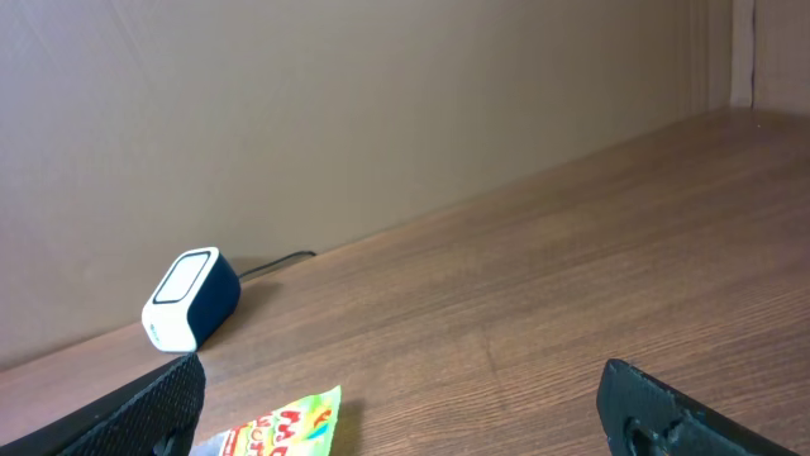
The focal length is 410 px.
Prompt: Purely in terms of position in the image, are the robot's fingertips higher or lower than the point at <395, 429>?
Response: higher

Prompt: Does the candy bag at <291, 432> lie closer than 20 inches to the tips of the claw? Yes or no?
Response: yes

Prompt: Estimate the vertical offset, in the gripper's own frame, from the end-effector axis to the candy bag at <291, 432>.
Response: 7.7 inches down

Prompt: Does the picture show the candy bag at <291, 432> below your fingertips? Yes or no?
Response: yes

